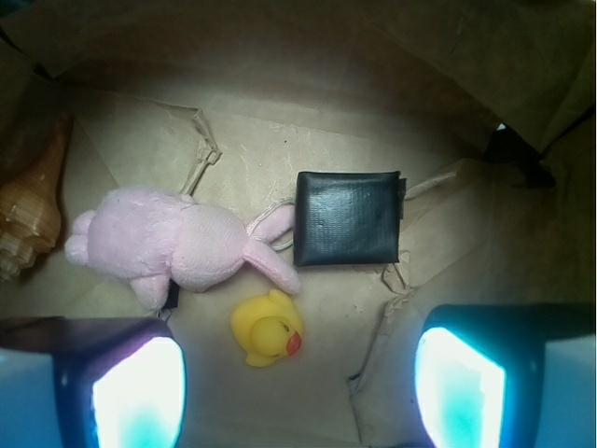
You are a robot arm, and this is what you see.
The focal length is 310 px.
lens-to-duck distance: 13.5 centimeters
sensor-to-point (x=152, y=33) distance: 13.3 centimeters
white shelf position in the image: Not found
